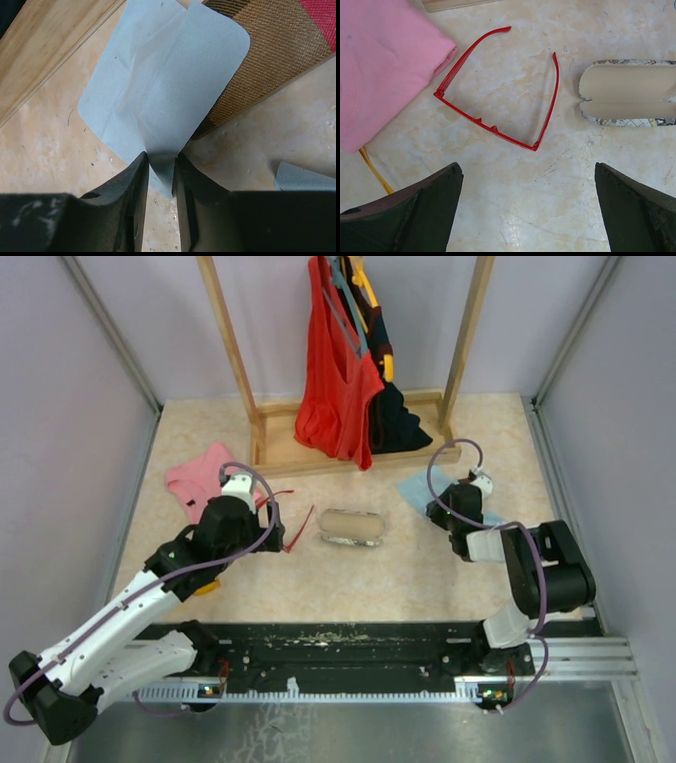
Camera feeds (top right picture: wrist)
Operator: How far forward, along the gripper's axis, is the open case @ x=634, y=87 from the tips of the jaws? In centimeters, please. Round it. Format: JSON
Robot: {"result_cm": 20}
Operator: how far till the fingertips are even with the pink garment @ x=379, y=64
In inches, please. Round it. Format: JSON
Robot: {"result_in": 7}
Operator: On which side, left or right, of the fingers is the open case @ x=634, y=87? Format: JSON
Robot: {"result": "right"}
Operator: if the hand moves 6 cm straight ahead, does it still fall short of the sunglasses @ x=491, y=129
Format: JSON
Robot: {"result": true}
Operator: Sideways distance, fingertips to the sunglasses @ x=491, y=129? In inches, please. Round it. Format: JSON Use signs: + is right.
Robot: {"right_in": -2}
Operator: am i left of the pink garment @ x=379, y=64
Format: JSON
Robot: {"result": false}
